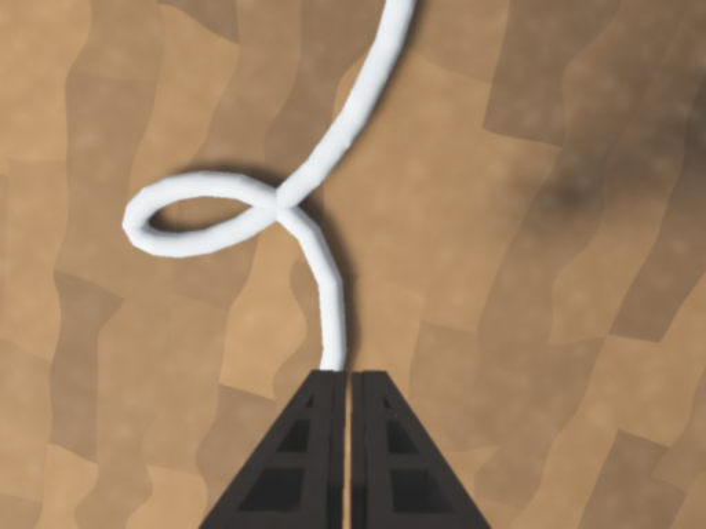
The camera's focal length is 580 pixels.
Query: Am I right that point [681, 314] is closer to the camera than point [475, 2], or not?
Result: no
Query: What is the distance between point [681, 314] and point [73, 185], measured point to point? Tell me briefly.
Result: Straight line: 0.168 m.
Query: Depth reading at point [15, 283]? Tell me briefly.
Result: Maybe 0.163 m.
Query: delta depth point [677, 433] vs point [155, 46]? Tell me briefly.
Result: The gap is 0.034 m.
Query: Point [179, 76] is how far from the camera? Tell me briefly.
Result: 0.143 m, roughly.
Query: What depth does the camera see point [73, 185] at? Tell me briefly.
Result: I'd say 0.153 m.
